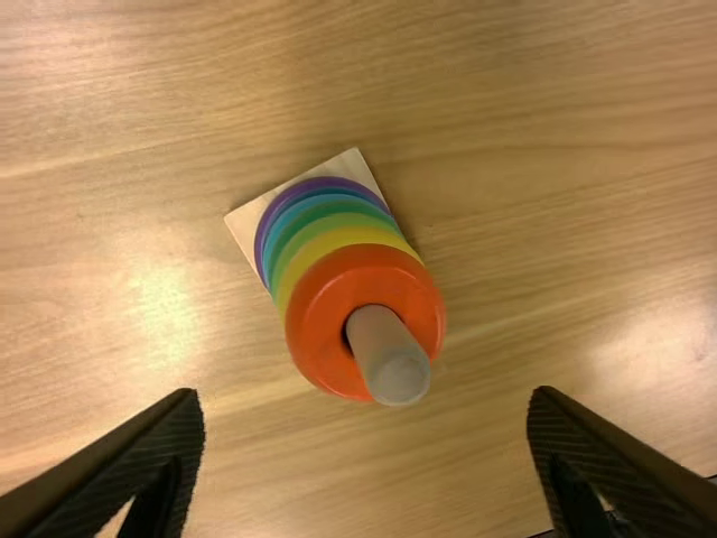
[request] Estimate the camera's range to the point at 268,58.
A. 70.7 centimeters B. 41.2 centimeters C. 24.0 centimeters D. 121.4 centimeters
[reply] C. 24.0 centimeters
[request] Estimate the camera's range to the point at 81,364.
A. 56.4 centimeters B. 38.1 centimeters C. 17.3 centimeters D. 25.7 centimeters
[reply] D. 25.7 centimeters
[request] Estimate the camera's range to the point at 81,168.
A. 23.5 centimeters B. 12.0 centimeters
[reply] A. 23.5 centimeters
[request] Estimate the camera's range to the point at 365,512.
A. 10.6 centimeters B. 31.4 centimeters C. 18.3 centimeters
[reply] B. 31.4 centimeters
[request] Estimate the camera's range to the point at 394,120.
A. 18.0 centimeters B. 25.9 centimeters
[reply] B. 25.9 centimeters
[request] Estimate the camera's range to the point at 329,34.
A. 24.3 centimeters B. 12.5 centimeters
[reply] A. 24.3 centimeters
